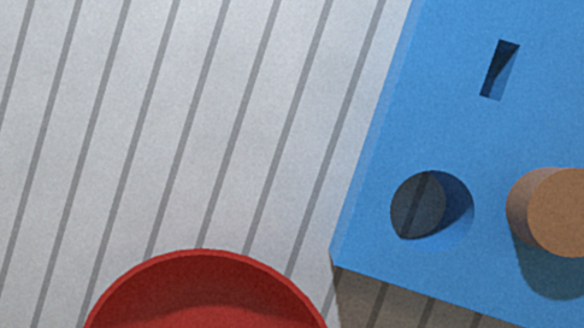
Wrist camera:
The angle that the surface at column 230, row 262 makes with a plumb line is 36°.
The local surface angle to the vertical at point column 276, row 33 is 90°.
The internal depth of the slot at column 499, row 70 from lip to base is 0.014 m.
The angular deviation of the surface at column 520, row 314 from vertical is 90°.
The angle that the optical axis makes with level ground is 89°.
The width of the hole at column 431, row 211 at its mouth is 0.035 m.
